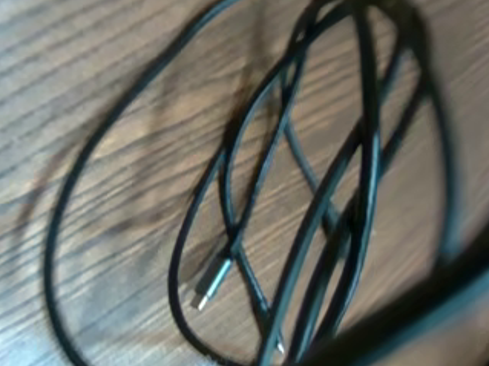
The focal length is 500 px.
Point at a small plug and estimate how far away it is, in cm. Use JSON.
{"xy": [209, 281], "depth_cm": 25.7}
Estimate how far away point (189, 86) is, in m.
0.225
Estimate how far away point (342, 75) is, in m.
0.280
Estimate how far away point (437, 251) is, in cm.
38.0
